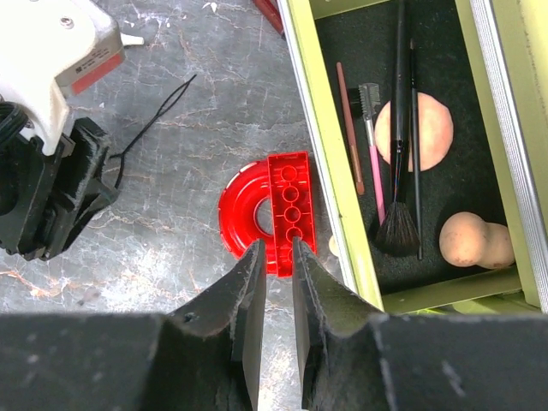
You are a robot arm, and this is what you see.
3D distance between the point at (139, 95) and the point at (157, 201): 0.093 m
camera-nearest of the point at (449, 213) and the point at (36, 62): the point at (36, 62)
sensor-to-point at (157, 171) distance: 0.317 m
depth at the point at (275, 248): 0.294 m
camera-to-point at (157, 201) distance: 0.316 m
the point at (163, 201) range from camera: 0.315 m
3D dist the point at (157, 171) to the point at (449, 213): 0.239 m
